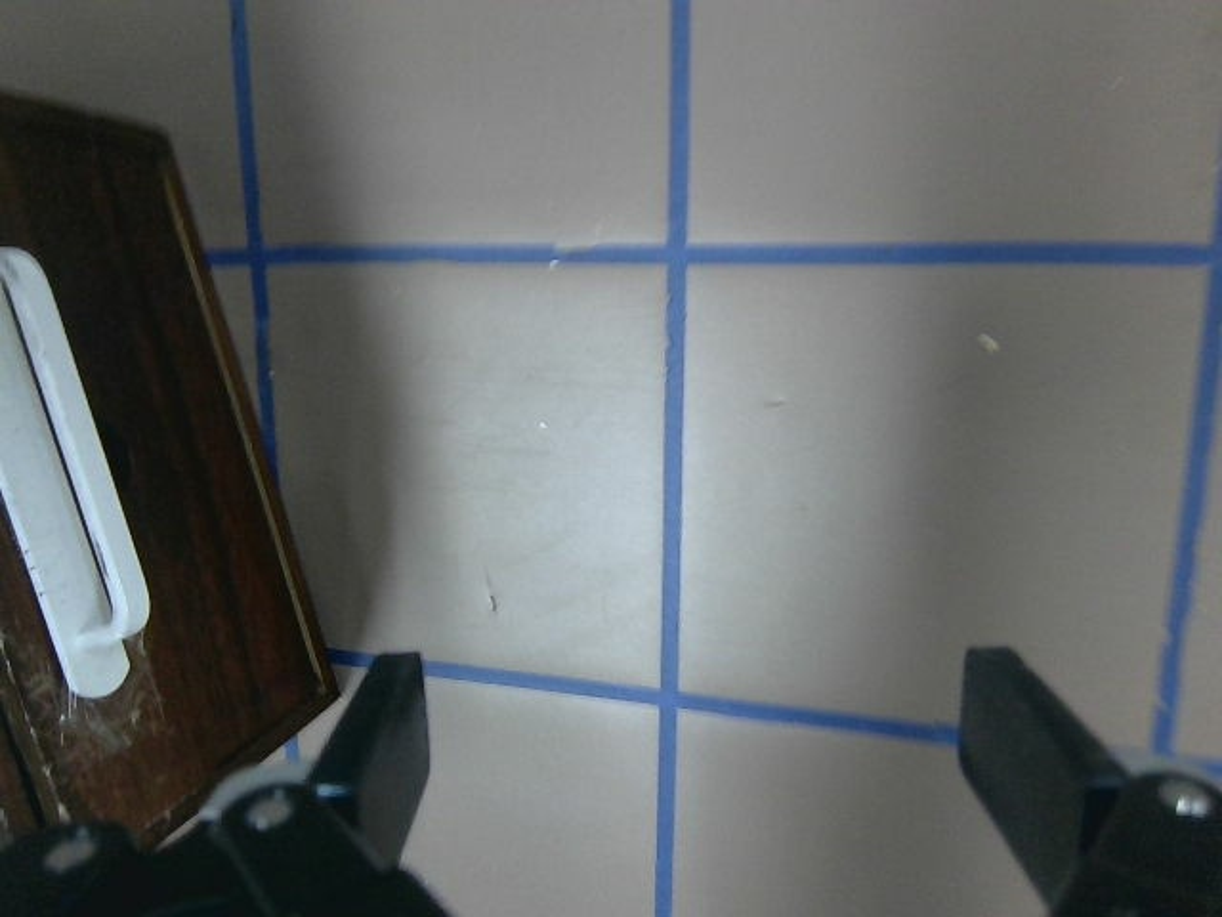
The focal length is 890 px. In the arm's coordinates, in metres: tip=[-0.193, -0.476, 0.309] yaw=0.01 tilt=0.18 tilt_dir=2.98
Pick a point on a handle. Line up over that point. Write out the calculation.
Handle: pixel (58, 486)
Spot straight below the gripper: (768, 427)
Error right in the picture ≈ -0.274 m
Error up in the picture ≈ -0.005 m
Picture right, in the arm's axes = (cos(yaw), sin(yaw)) = (cos(0.01), sin(0.01)) = (1.000, 0.010)
Picture up, in the arm's axes = (-sin(yaw), cos(yaw)) = (-0.010, 1.000)
Move = error right × picture right + error up × picture up = -0.274 × (1.000, 0.010) + (-0.005) × (-0.010, 1.000) = (-0.274, -0.008) m
Target = tip + move = (-0.193, -0.476) + (-0.274, -0.008) = (-0.467, -0.484) m
Distance to move = √((-0.274)² + (-0.008)²) = 0.274 m
Lined up already (within 0.02 m)? 0.274 ≥ 0.02, so no
